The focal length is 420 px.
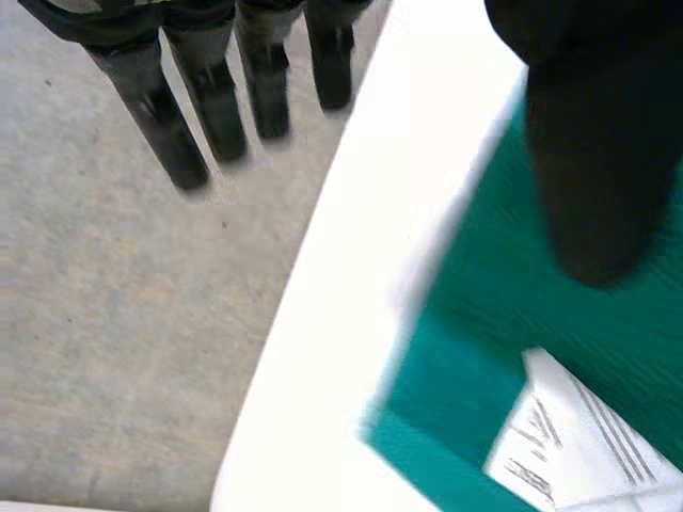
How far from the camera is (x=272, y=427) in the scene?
41.7cm

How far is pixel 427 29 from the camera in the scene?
403 mm

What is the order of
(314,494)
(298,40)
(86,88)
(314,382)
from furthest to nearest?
1. (298,40)
2. (86,88)
3. (314,382)
4. (314,494)

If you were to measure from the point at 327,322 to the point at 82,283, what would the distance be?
0.285m

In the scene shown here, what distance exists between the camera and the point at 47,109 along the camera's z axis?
0.434 meters

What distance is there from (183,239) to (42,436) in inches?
10.43

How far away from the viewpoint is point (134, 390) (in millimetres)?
488

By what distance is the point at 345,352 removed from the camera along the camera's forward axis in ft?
1.085

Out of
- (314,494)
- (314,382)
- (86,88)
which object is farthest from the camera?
(86,88)

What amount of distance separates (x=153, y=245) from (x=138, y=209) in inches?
1.73

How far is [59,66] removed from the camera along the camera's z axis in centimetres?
43.5

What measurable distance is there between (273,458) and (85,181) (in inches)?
13.82

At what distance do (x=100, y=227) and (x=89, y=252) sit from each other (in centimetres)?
3.0

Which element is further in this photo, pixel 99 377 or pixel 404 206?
pixel 99 377

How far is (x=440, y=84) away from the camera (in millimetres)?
337

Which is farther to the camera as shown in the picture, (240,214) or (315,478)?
(240,214)

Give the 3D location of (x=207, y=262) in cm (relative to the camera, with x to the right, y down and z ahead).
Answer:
(-16.3, 0.4, 50.6)

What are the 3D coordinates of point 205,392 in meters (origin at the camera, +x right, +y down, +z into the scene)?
(-0.170, 0.165, 0.518)

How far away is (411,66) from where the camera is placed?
407mm

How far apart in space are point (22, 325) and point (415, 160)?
0.440m

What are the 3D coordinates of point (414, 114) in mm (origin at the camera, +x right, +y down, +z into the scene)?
(62, -126, 362)

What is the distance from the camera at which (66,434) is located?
46.7 cm

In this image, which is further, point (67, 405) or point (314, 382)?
point (67, 405)
